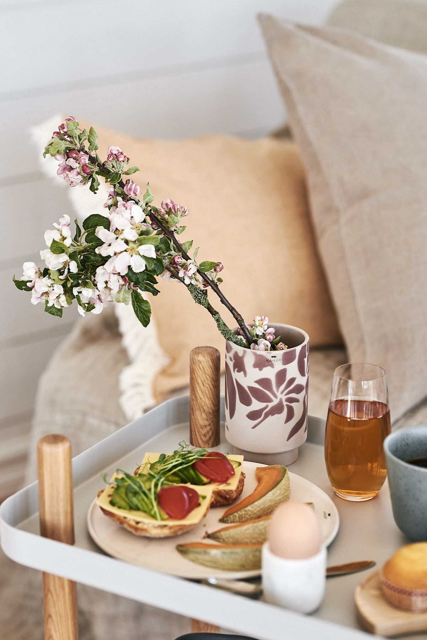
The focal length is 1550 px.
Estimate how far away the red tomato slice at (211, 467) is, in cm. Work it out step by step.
Opposite edges: (204, 456), (227, 481)
True size ≈ 3.6 cm
Size in pixels = √((227 − 204)² + (481 − 456)²) = 34 px
Depth = focal length × true size / size in pixels = 1550 × 3.6 / 34 = 164.1 cm
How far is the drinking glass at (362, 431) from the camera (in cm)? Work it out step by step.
Opposite edges: (363, 363), (352, 501)
True size ≈ 14.6 cm
Size in pixels = √((363 − 352)² + (501 − 363)²) = 138 px
Depth = focal length × true size / size in pixels = 1550 × 14.6 / 138 = 164.0 cm
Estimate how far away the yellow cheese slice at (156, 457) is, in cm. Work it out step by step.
Opposite edges: (138, 469), (241, 472)
True size ≈ 11.0 cm
Size in pixels = √((241 − 138)² + (472 − 469)²) = 103 px
Depth = focal length × true size / size in pixels = 1550 × 11.0 / 103 = 165.5 cm
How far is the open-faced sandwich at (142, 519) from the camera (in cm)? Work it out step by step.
Opposite edges: (95, 502), (210, 502)
True size ≈ 11.6 cm
Size in pixels = 210 − 95 = 115 px
Depth = focal length × true size / size in pixels = 1550 × 11.6 / 115 = 156.3 cm
